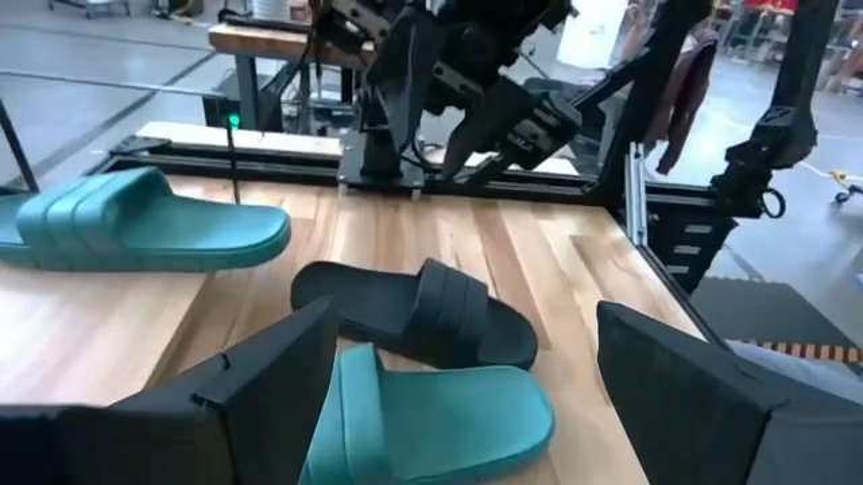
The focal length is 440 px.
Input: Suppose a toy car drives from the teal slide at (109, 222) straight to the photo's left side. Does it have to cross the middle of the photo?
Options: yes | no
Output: no
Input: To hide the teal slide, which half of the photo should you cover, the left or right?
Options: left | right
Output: left
